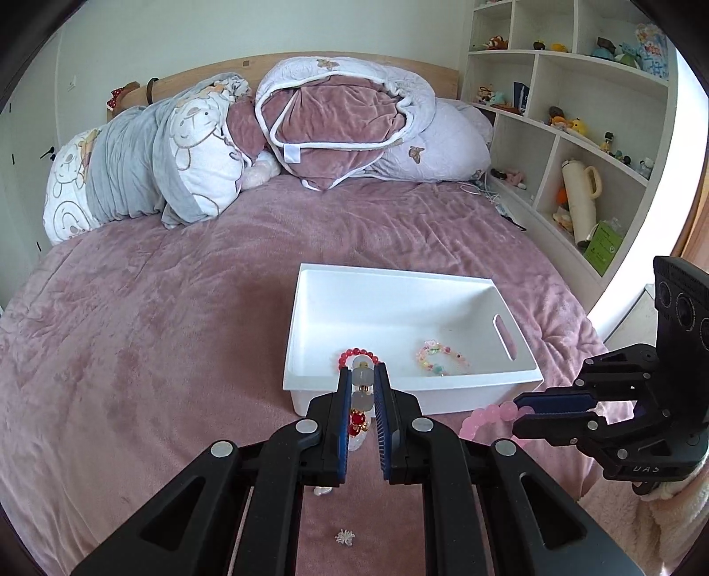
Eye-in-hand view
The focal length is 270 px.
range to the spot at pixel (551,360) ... 38 cm
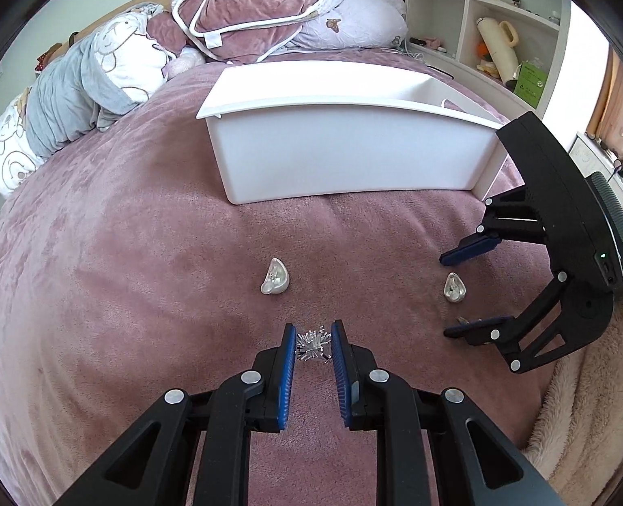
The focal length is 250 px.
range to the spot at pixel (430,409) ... 6 cm
